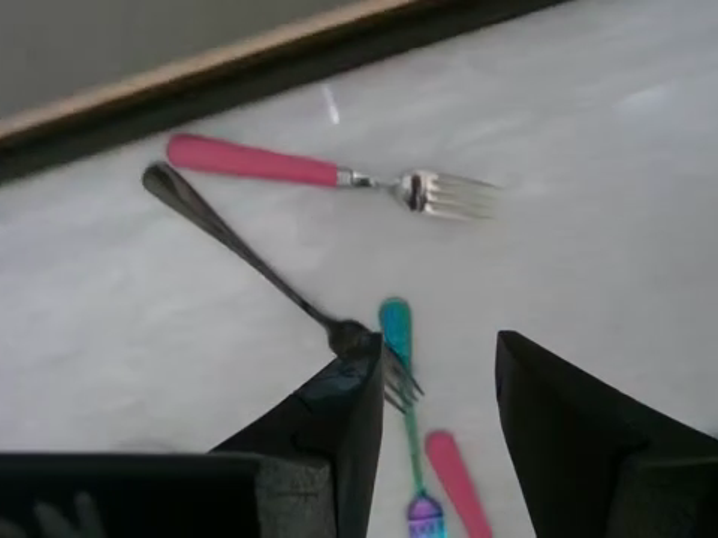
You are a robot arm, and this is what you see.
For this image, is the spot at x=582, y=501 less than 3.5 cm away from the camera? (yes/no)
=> no
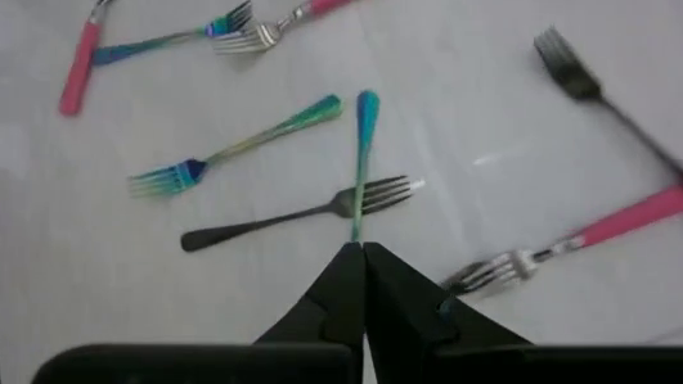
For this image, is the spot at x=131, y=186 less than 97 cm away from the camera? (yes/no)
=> yes
